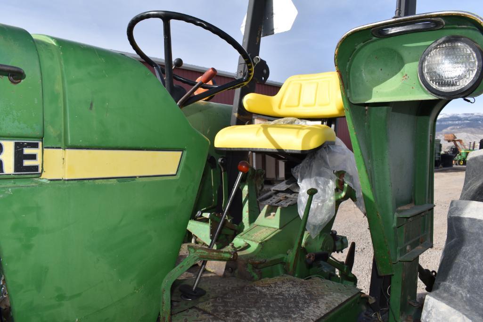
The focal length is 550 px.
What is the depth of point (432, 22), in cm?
156.9
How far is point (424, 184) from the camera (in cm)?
210.3
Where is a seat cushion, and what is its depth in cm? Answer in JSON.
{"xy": [274, 138], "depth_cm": 211.1}
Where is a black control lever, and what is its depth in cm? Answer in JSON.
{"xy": [198, 84], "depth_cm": 173.0}
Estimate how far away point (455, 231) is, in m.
1.62
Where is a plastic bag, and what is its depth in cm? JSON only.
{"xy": [325, 183], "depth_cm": 220.6}
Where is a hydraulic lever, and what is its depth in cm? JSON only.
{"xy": [194, 287], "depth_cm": 190.2}
